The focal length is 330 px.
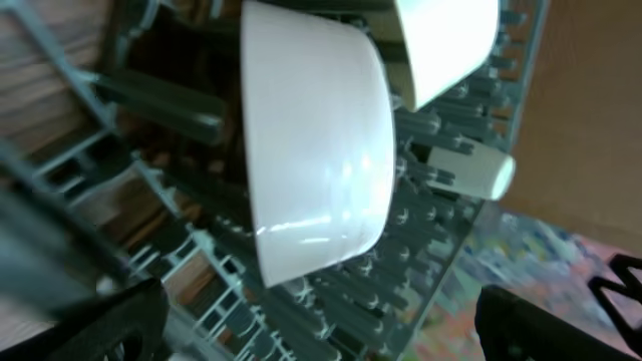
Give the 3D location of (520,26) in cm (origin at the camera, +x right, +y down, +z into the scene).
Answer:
(24.0, -18.8, 39.1)

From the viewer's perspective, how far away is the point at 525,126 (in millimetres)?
666

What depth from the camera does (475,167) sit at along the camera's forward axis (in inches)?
15.12

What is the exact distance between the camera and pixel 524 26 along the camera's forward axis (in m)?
0.391

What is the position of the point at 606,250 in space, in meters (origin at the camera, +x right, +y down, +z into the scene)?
(0.597, 0.145, 0.677)

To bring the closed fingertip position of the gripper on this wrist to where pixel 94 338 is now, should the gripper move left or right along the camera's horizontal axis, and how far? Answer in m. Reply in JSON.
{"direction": "left", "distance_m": 0.046}

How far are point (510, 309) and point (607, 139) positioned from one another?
0.703 meters

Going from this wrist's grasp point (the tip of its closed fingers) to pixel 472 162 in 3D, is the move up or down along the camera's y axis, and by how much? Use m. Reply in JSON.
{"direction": "up", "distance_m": 0.056}

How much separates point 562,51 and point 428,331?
38.14 inches

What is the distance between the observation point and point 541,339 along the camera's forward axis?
0.068 m

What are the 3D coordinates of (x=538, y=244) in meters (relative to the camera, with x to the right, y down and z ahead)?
(0.510, 0.149, 0.762)

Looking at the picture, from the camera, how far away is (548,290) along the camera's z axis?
79.5 cm

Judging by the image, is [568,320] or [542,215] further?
[568,320]

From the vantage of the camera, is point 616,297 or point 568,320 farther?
point 568,320

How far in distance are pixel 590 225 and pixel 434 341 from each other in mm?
712

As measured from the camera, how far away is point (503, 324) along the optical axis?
8.2cm

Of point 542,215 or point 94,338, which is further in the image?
point 542,215

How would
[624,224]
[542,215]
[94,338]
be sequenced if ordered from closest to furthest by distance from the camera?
[94,338] < [624,224] < [542,215]

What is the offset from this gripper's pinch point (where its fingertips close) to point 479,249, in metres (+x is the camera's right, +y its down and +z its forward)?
(0.427, 0.150, 0.780)

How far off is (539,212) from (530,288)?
235mm

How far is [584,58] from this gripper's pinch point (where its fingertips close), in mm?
697

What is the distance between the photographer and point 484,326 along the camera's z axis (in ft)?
0.300

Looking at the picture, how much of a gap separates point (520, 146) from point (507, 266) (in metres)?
0.336

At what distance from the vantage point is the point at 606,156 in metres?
0.599

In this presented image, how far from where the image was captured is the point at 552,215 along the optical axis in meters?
0.708

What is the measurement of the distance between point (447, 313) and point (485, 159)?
33.33 inches

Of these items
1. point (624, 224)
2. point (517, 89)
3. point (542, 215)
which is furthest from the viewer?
point (542, 215)
